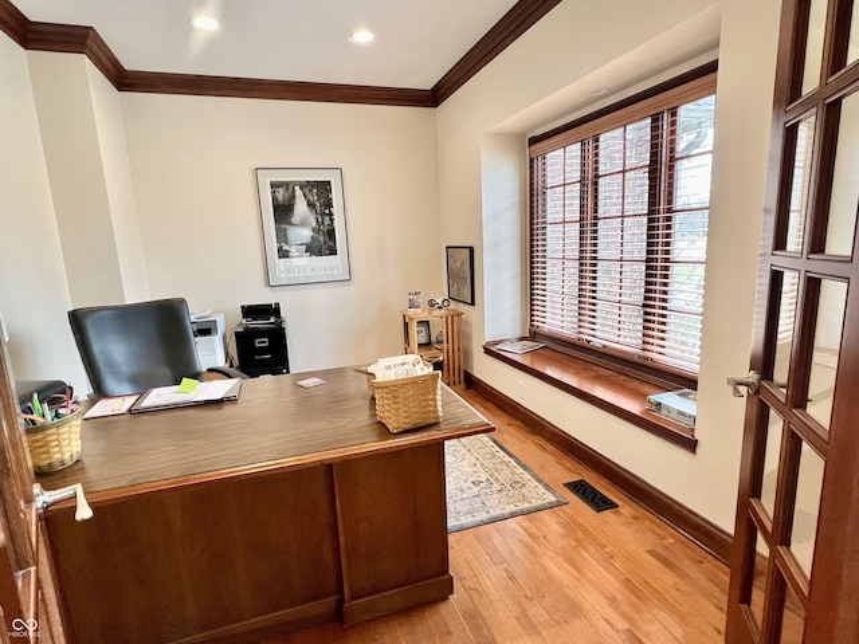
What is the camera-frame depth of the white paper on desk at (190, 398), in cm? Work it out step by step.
Opposite edges: (137, 402), (240, 387)
Physical span across the view ≈ 41.2 cm
Span in the image = √((240 − 137)² + (402 − 387)²) = 104 px
Focal length ≈ 460 px
Distance = focal length × physical span ÷ span in the image = 460 × 41.2 ÷ 104 = 182.2 cm
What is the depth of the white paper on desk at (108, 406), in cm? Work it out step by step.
Opposite edges: (84, 417), (139, 396)
Physical span across the view ≈ 22.5 cm
Span in the image = √((139 − 84)² + (417 − 396)²) = 59 px
Distance = focal length × physical span ÷ span in the image = 460 × 22.5 ÷ 59 = 175.4 cm
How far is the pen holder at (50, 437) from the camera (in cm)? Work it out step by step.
Opposite edges: (82, 405), (35, 472)
Physical span across the view ≈ 22.1 cm
Span in the image = √((82 − 35)² + (472 − 405)²) = 82 px
Distance = focal length × physical span ÷ span in the image = 460 × 22.1 ÷ 82 = 124.0 cm
